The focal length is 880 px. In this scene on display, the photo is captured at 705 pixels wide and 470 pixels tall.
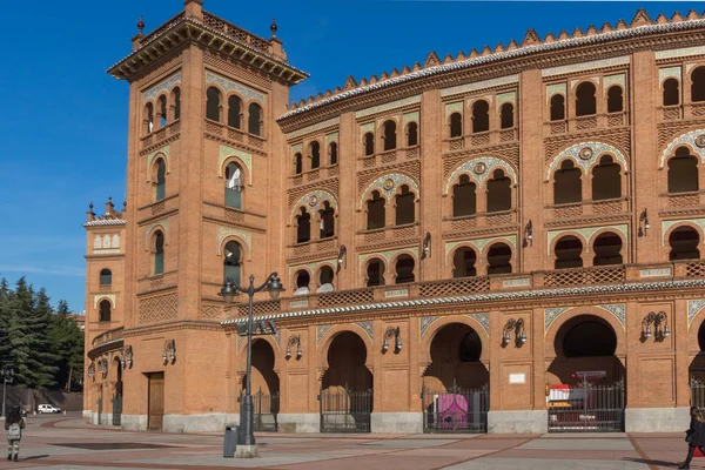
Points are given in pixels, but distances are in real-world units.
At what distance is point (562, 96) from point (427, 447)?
17447 mm

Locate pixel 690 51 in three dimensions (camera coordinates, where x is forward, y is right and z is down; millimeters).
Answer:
(34594, 13219, -7196)

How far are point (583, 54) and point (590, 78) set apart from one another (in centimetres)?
100

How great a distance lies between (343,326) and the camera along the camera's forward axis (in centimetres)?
3769

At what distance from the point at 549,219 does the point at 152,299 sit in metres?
19.4

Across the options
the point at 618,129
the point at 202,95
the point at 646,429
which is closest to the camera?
the point at 646,429

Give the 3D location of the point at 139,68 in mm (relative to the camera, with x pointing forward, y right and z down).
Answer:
(46250, -11157, -8698)

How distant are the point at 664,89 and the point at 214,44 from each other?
20.9m

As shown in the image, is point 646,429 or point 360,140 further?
point 360,140

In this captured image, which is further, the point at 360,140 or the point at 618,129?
the point at 360,140

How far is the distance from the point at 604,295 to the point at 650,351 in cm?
248

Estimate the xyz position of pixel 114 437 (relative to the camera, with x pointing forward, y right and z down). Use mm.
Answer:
(35656, -9596, 8175)

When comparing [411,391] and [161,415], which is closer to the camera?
[411,391]

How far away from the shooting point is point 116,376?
49.3 meters

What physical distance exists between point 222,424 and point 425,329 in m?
11.5

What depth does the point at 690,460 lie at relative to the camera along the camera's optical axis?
18297mm

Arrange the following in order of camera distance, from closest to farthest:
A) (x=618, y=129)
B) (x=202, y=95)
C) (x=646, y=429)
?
1. (x=646, y=429)
2. (x=618, y=129)
3. (x=202, y=95)

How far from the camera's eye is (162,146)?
44094mm

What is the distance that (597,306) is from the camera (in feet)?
105

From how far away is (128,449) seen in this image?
27.5 m

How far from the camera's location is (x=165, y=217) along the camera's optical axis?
43125mm

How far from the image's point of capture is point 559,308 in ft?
107

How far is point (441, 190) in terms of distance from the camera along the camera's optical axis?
3928 cm
